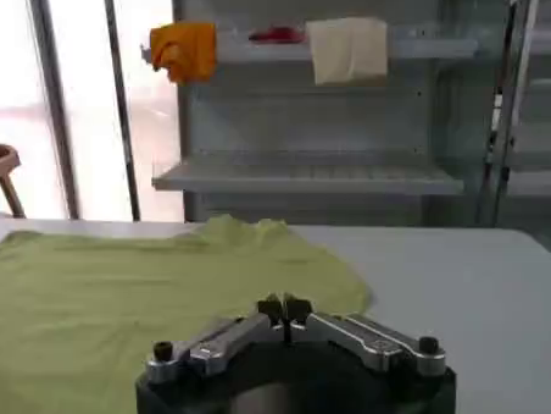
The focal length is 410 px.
Relative to the camera, pixel 107,101 is deeper than pixel 251,231 by 1.2m.
The estimated distance from pixel 526,150 to pixel 251,231 is 1.2m.
Pixel 473,159 sits 1.1m from the camera.
Straight-line distance, pixel 276,83 to pixel 199,138: 0.4m.
Along the camera's viewing axis, pixel 526,150 is 1.4m out.
